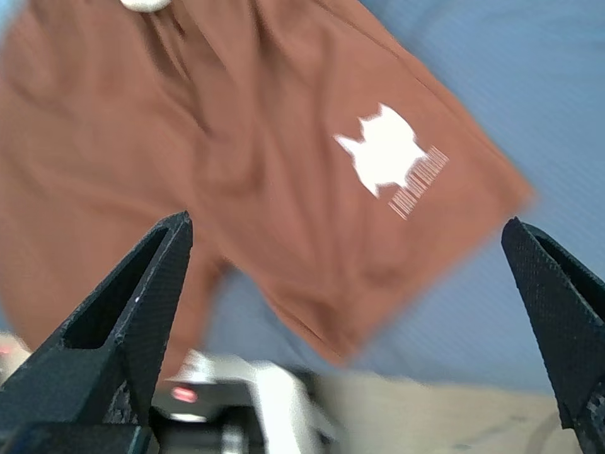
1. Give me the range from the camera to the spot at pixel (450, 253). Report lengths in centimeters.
34.0 cm.
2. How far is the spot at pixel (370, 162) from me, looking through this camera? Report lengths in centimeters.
It's roughly 34.3 cm from the lens.
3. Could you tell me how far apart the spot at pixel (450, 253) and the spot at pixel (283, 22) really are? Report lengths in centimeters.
Approximately 23.8 cm.
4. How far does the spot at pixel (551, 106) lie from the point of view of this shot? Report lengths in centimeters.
Somewhere near 33.3 cm.
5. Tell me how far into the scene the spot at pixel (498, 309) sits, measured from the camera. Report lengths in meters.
0.344 m.
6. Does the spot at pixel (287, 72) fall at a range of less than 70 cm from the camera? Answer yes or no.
yes
